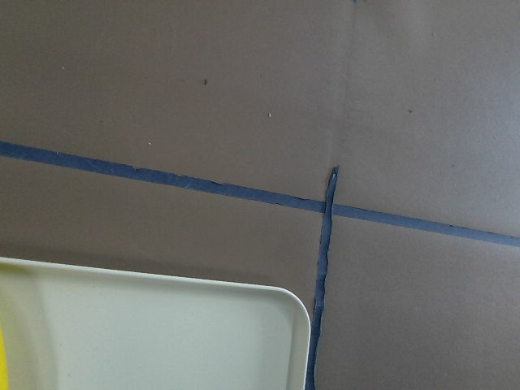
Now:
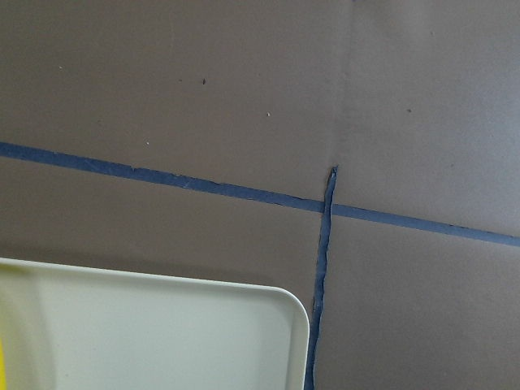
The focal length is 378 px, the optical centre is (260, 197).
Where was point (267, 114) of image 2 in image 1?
[268, 115]
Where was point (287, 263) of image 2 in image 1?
[288, 263]
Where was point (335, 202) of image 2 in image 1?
[336, 203]
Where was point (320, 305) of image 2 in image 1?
[321, 305]
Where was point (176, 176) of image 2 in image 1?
[178, 176]
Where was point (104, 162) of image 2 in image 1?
[106, 162]
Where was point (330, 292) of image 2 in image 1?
[331, 292]
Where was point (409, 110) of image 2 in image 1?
[409, 111]
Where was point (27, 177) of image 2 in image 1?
[29, 177]
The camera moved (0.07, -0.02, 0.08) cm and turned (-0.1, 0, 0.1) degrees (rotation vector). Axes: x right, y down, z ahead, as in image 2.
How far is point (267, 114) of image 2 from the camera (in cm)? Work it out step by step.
Match in image 1: (268, 115)
Lens distortion: small
Without the rotation = (268, 115) rotated by (0.1, 0, -0.1) degrees = (268, 114)
Shift in x = 268 − 267 = 1 px, too small to triangulate
Depth by eye ≈ 32.6 cm
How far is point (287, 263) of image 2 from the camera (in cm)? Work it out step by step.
Match in image 1: (288, 263)
Lens distortion: small
Without the rotation = (288, 263) rotated by (0.1, 0, -0.1) degrees = (288, 262)
Shift in x = 288 − 287 = 1 px, too small to triangulate
Depth by eye ≈ 31.8 cm
